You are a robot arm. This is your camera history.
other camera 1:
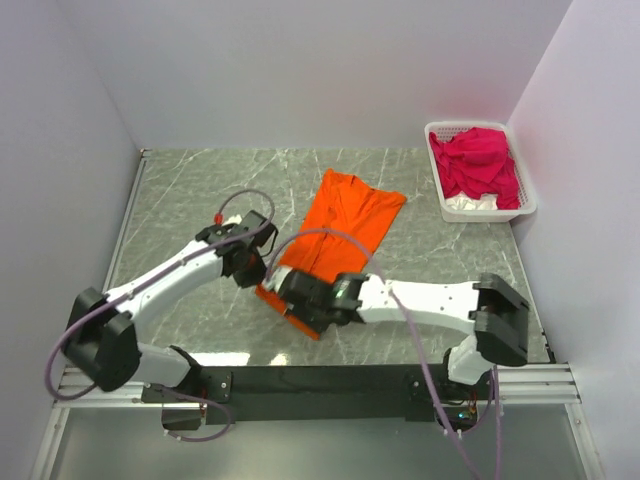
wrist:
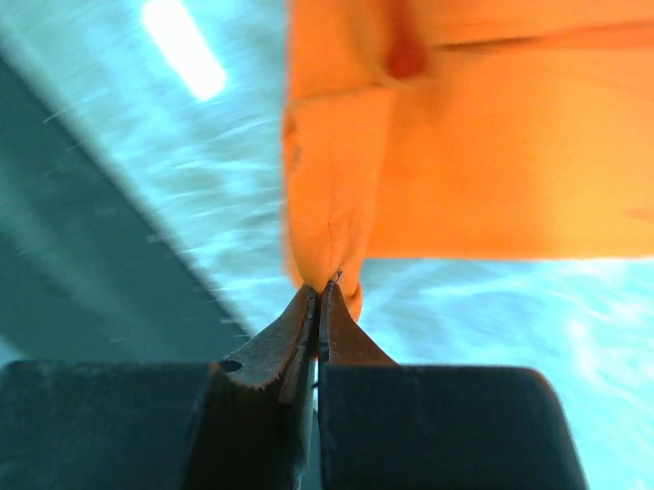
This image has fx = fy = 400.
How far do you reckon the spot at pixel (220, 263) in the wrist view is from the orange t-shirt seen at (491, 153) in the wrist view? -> approx 15.6 centimetres
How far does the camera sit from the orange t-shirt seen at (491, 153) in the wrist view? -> Depth: 20.4 centimetres.
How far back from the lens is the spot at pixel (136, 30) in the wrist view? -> Roughly 17.6 centimetres.
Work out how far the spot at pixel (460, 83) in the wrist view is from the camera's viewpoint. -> 18.9 centimetres or so.
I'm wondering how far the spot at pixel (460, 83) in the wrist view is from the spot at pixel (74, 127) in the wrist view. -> About 18.6 centimetres.
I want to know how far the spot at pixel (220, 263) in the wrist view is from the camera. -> The depth is 22.5 centimetres.
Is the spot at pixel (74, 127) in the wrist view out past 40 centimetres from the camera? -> no
